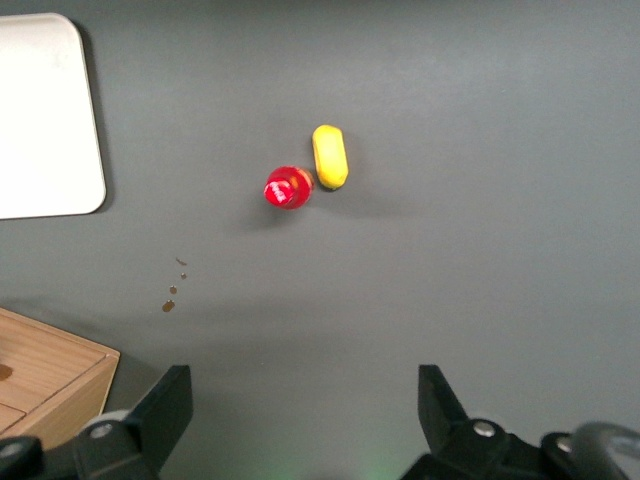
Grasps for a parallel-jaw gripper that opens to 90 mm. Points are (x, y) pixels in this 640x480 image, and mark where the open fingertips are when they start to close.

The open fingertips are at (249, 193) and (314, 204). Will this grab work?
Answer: Yes

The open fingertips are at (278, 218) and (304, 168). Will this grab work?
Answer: Yes

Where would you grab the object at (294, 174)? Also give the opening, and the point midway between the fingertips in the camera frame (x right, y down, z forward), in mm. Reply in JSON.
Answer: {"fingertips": [[280, 163], [299, 213]], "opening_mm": 54, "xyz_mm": [-36, -53, 398]}

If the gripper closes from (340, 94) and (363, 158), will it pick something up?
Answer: No

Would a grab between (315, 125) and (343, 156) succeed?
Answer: No

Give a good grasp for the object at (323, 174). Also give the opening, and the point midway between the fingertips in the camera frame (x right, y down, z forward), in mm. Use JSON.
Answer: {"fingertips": [[329, 123], [345, 188]], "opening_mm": 90, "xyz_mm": [17, -116, 529]}

